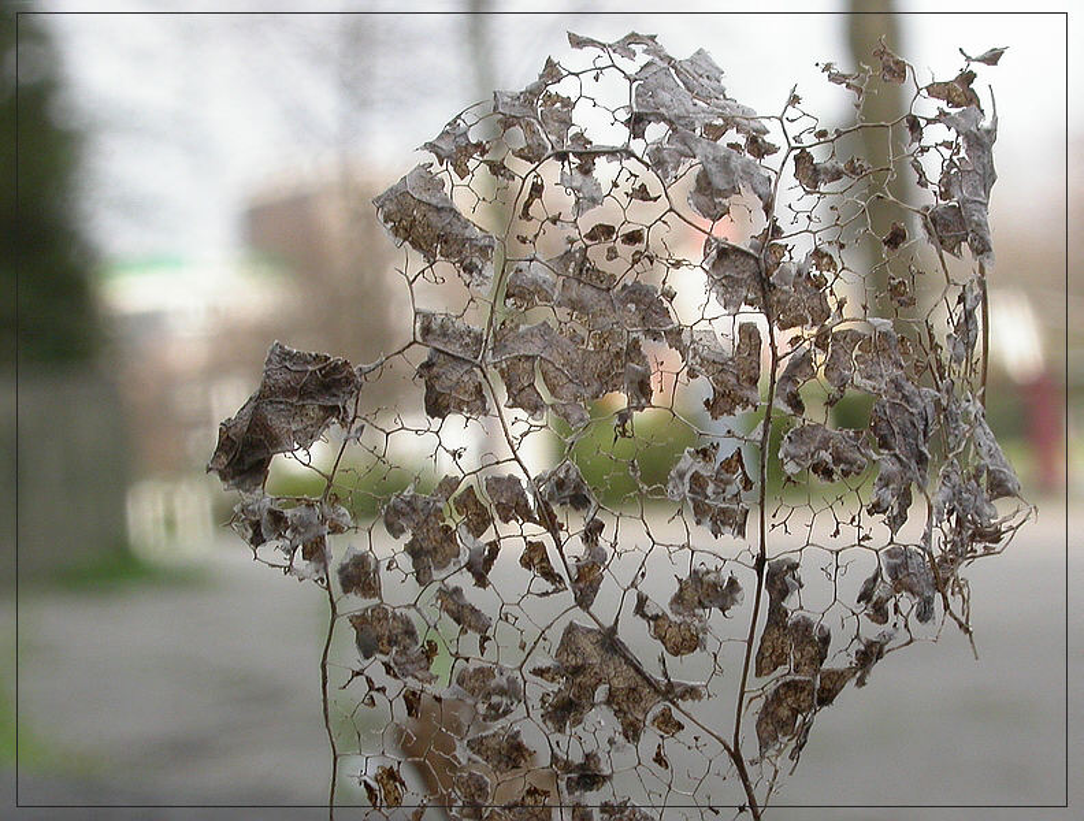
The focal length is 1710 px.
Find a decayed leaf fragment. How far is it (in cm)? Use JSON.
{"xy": [597, 671], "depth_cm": 20.0}
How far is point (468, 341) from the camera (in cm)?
19.7
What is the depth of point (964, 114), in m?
0.203
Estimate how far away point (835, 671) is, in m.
0.201
